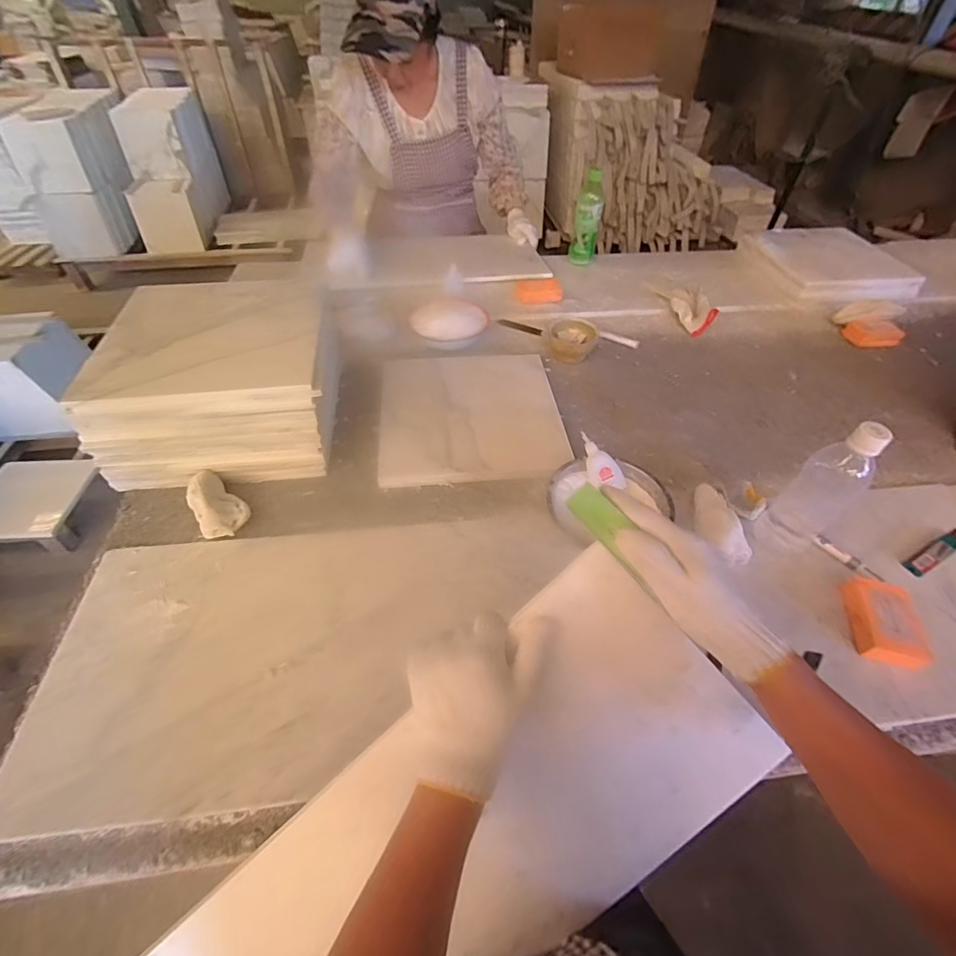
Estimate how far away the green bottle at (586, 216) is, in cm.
111.7
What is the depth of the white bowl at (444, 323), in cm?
92.0
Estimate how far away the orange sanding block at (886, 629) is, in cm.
53.8
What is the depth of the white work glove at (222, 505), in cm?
62.3
